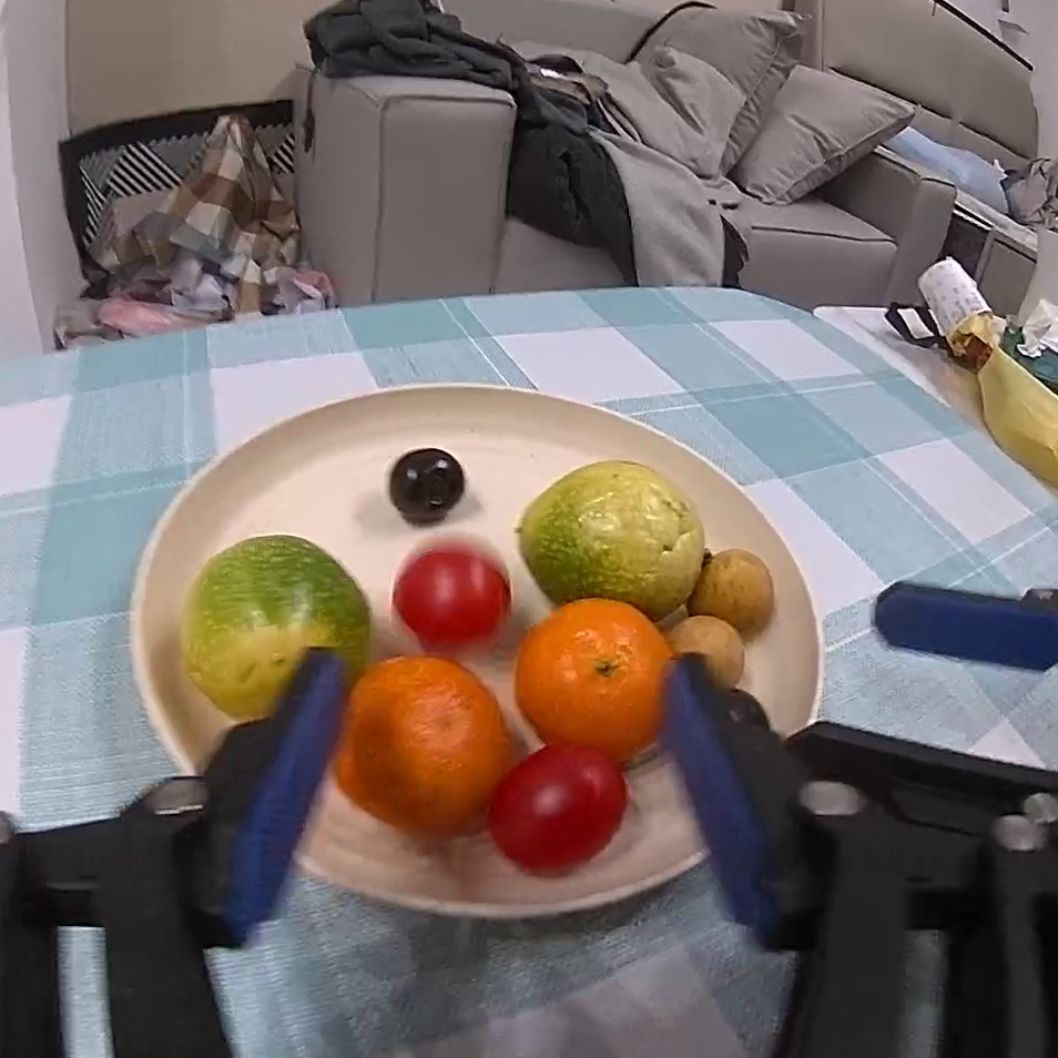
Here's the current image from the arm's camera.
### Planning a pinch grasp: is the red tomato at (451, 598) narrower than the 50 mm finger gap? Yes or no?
Yes.

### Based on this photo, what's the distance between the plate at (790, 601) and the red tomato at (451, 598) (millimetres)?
They're about 104 mm apart.

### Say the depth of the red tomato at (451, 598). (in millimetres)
It's about 169 mm away.

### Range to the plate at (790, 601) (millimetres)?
That's 193 mm.

